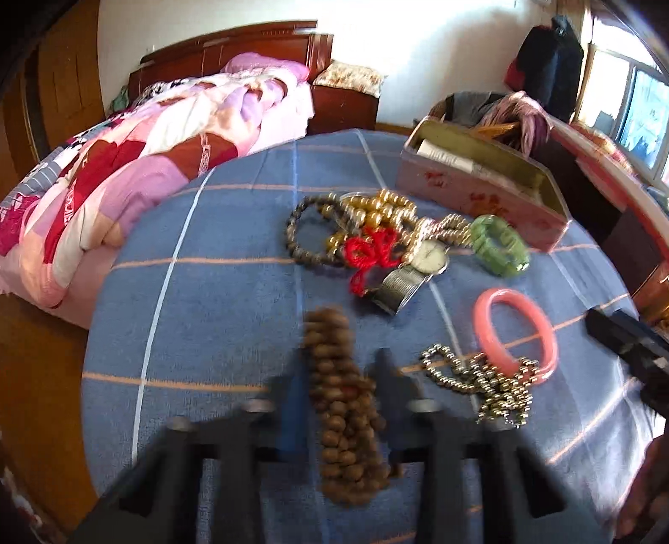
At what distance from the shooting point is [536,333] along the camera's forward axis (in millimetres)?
149

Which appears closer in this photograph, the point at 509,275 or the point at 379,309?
the point at 379,309

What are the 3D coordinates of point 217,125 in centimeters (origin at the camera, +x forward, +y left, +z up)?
(57.1, 31.3, 39.8)

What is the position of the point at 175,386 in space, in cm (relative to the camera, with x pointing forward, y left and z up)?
(10.7, 8.3, -5.8)

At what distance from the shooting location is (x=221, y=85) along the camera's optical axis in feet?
2.37

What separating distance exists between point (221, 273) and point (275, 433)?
0.12 m

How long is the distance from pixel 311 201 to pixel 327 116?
2012mm

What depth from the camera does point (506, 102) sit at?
2.563 feet

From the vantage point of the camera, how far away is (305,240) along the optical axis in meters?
0.19

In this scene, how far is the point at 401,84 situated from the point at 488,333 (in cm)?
250.2

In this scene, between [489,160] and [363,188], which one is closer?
[363,188]

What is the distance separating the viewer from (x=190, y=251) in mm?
171

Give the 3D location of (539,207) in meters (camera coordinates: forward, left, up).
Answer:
(0.192, -0.200, 0.068)

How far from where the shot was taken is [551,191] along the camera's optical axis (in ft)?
0.78

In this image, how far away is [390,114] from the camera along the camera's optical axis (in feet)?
6.90

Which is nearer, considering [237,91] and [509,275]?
[509,275]

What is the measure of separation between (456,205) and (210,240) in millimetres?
231

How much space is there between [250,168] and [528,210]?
11.27 inches

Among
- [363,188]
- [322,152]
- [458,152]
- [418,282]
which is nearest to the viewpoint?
[418,282]

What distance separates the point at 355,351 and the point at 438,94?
2620mm

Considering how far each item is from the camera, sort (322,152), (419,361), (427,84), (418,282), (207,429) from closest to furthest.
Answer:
1. (207,429)
2. (419,361)
3. (418,282)
4. (322,152)
5. (427,84)

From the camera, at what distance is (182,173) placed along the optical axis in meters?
0.42

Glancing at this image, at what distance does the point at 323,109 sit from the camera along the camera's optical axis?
177.4cm
